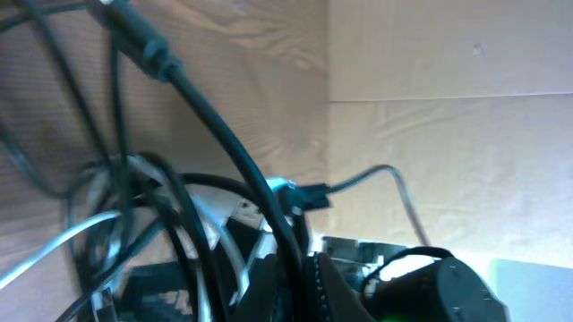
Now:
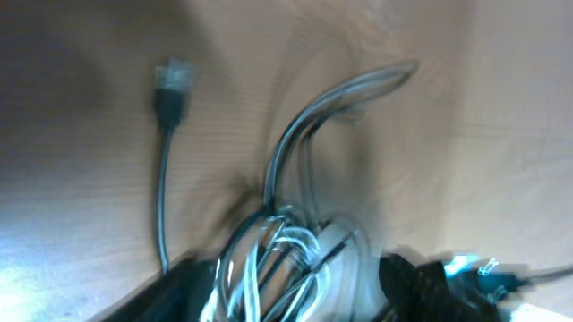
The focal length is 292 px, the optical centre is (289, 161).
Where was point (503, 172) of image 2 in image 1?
[369, 133]
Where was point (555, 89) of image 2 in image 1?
[397, 62]
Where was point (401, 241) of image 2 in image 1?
hidden
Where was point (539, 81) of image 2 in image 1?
[386, 55]
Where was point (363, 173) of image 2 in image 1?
hidden
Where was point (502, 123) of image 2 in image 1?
[364, 93]
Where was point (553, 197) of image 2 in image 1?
[403, 149]
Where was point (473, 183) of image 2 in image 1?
[348, 146]
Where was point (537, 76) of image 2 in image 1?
[384, 51]
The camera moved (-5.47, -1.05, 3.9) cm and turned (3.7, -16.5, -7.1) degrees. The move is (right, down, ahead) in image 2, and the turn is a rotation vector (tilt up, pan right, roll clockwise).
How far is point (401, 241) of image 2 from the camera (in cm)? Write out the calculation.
Match in image 1: hidden, so can't triangulate
Depth by eye: about 52.3 cm
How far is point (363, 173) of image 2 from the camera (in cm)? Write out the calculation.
Match in image 1: hidden, so can't triangulate
Depth by eye: about 36.4 cm
